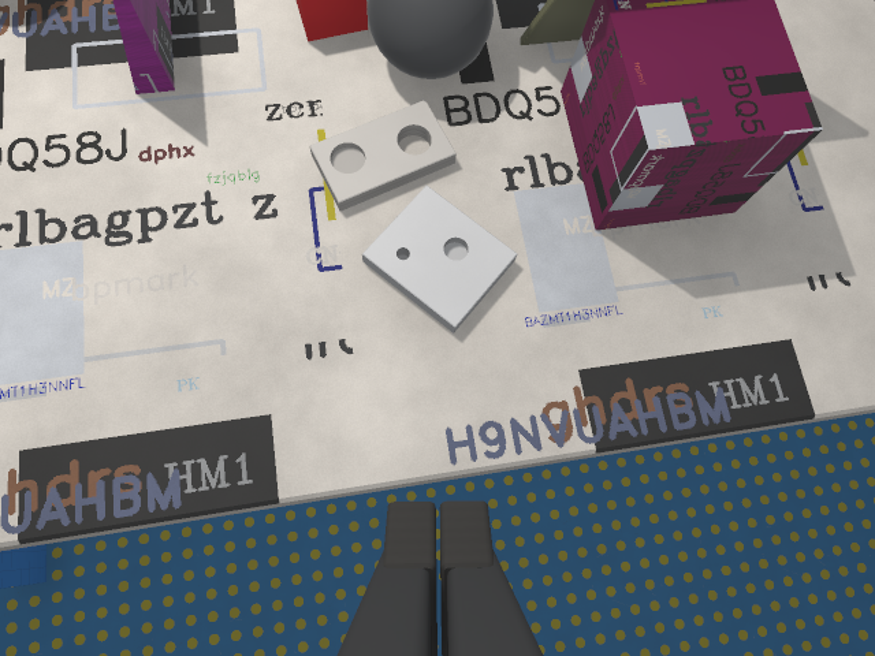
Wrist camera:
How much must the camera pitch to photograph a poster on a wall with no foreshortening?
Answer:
73 degrees
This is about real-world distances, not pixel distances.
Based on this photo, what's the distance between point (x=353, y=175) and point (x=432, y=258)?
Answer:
6.2 centimeters
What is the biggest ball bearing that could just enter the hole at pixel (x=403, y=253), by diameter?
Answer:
0.7 centimeters
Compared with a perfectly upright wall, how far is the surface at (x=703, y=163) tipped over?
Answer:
0 degrees
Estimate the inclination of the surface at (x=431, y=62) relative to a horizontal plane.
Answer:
88 degrees
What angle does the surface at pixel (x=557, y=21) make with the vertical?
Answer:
23 degrees
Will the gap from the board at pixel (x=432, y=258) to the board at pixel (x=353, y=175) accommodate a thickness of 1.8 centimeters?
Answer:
No
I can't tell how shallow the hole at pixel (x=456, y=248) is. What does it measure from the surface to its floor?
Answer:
0.6 centimeters
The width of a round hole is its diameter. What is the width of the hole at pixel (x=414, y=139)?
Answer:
1.9 centimeters
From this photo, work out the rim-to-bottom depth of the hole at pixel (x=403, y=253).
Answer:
0.9 centimeters
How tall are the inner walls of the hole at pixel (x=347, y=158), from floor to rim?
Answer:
0.4 centimeters
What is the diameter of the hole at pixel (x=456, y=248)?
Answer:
1.3 centimeters
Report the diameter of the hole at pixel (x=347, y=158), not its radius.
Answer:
1.9 centimeters
